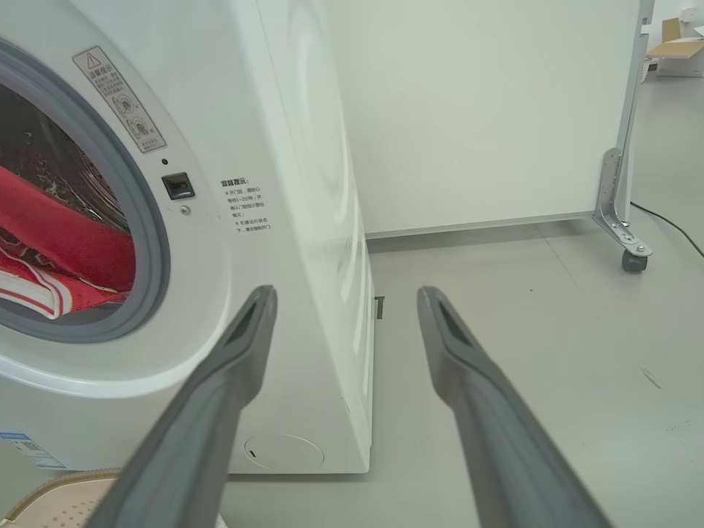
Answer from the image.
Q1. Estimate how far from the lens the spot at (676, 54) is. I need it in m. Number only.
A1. 2.104

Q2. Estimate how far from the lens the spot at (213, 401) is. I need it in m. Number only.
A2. 0.066

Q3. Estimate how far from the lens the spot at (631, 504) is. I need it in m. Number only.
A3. 0.435

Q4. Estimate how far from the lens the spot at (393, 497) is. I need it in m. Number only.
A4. 0.478

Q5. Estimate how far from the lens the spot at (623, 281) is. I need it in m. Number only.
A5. 0.766

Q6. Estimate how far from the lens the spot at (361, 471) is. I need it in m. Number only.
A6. 0.478

